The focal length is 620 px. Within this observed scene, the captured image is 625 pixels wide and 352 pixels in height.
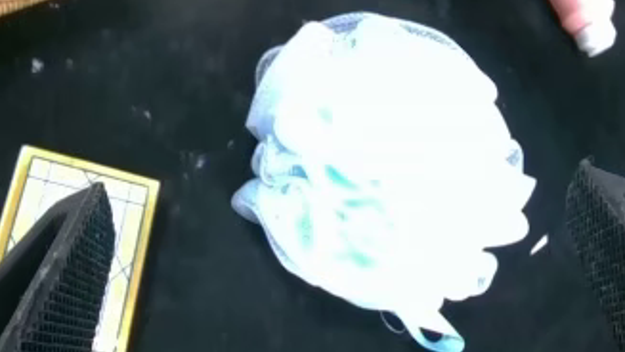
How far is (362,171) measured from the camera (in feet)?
0.85

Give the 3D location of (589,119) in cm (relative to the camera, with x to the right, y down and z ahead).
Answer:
(21.1, -4.2, 48.1)

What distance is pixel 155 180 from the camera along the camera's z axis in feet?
1.01

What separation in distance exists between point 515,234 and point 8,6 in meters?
0.27

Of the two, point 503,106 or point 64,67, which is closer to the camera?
point 64,67

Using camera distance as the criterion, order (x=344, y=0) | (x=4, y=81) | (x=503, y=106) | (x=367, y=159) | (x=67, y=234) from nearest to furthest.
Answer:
(x=67, y=234), (x=367, y=159), (x=4, y=81), (x=344, y=0), (x=503, y=106)

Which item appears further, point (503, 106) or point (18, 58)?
point (503, 106)

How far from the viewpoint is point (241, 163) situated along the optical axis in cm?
33.3

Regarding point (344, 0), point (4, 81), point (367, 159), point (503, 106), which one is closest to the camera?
point (367, 159)

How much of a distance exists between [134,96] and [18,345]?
0.26m

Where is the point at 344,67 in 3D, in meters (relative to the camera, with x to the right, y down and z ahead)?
(0.014, -0.048, 0.279)

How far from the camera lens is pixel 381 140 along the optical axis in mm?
264

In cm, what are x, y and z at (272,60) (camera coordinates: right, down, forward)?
(-2.1, -6.0, 32.6)

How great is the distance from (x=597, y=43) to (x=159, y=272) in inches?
15.05

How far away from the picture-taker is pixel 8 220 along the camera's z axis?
255 millimetres

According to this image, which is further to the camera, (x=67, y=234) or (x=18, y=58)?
(x=18, y=58)

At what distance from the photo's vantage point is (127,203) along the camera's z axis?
0.28 meters

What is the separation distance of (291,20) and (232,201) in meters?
0.13

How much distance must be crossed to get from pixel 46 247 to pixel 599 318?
15.88 inches

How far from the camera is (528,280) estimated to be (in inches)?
15.55

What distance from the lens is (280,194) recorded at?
276 millimetres

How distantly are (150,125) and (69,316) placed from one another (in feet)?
0.78

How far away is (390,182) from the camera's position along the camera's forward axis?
263mm
